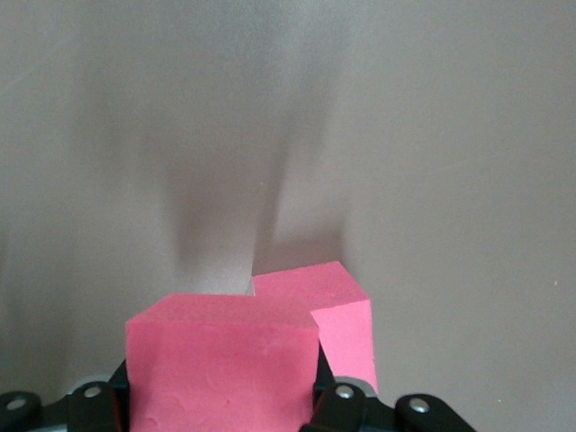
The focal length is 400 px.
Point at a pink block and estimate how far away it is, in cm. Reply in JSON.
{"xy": [222, 365], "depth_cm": 11.8}
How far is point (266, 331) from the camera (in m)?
0.12
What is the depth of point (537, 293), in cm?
28.2
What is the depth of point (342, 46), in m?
0.23
